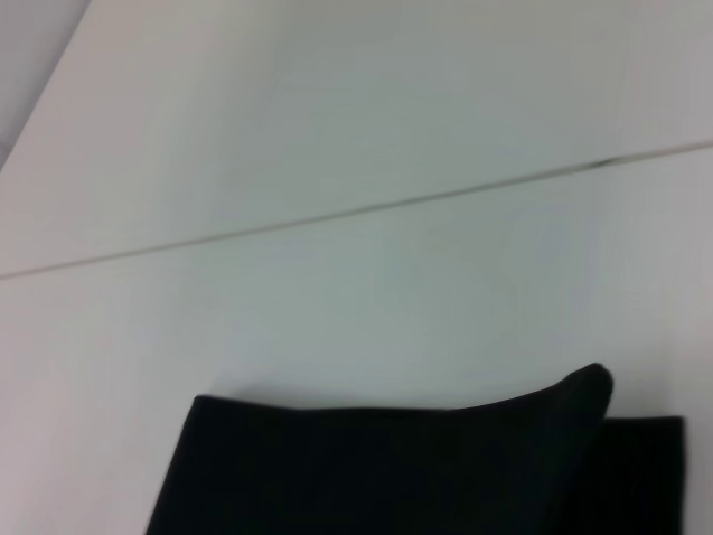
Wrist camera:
The distance from the camera to the point at (x=228, y=485) is 35.2 cm.
Comparing the point at (x=667, y=137) and the point at (x=696, y=395), the smaller distance from the camera belongs to the point at (x=696, y=395).
The difference in camera distance, the point at (x=186, y=246) minus the point at (x=240, y=307), is 7.4 cm.
The Euclidean distance from the point at (x=186, y=246) to the point at (x=696, y=395) measures 36.6 cm.
Measured point to point, the point at (x=667, y=137) and the point at (x=316, y=307) are 20.5 cm apart.
